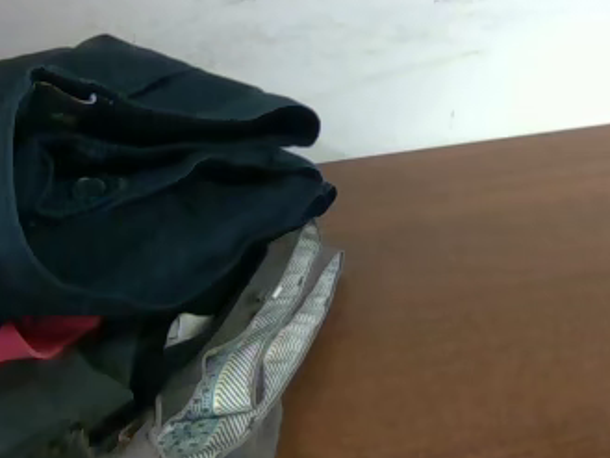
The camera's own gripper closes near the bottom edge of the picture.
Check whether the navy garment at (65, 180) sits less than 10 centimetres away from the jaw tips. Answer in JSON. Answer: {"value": false}
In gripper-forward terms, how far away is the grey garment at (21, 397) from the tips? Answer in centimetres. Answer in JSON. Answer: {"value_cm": 11.7}
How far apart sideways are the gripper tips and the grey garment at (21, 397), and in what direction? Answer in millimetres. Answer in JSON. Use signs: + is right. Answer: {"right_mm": -150}
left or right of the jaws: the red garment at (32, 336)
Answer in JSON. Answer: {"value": "left"}
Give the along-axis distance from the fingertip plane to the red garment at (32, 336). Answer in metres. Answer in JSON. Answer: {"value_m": 0.139}
